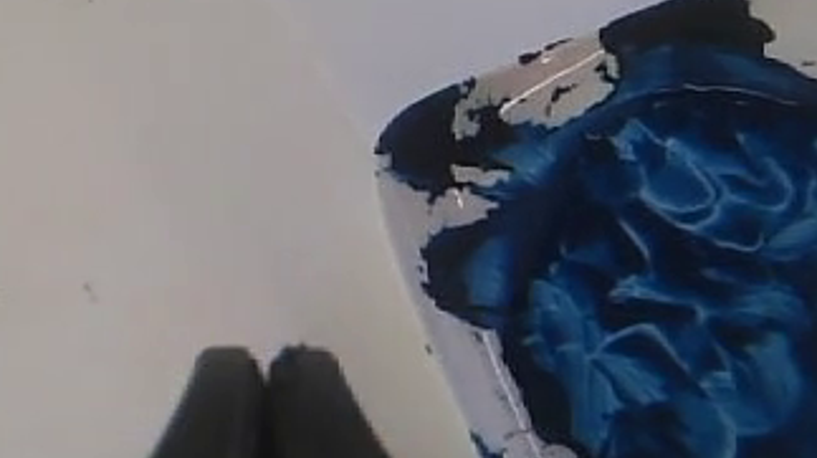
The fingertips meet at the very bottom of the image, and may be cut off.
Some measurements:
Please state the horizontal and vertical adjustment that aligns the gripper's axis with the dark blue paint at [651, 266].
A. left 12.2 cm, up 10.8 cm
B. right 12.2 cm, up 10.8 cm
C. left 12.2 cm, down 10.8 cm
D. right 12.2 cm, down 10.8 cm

D. right 12.2 cm, down 10.8 cm

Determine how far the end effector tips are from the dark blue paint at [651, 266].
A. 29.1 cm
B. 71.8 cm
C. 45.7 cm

A. 29.1 cm

